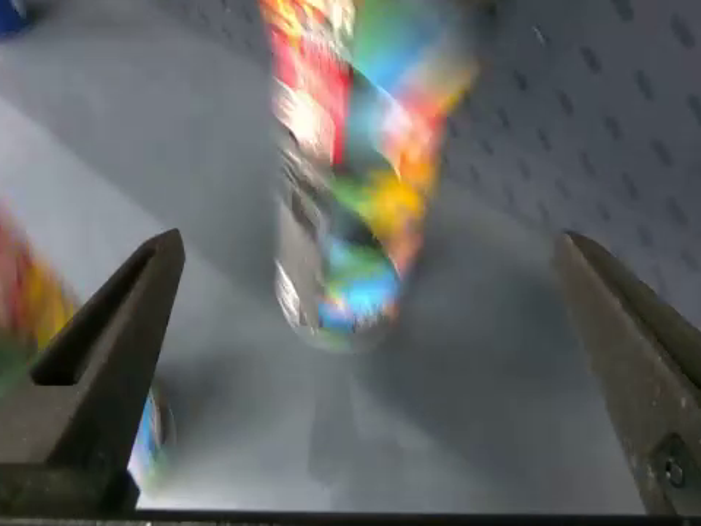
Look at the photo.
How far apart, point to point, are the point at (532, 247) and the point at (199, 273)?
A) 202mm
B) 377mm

A

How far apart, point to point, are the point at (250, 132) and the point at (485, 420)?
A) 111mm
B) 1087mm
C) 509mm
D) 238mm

D

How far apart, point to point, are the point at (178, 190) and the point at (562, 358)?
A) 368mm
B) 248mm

B

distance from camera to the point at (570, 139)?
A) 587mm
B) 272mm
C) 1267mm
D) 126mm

B

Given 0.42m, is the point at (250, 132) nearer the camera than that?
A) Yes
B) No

A

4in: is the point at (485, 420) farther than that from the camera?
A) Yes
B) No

A

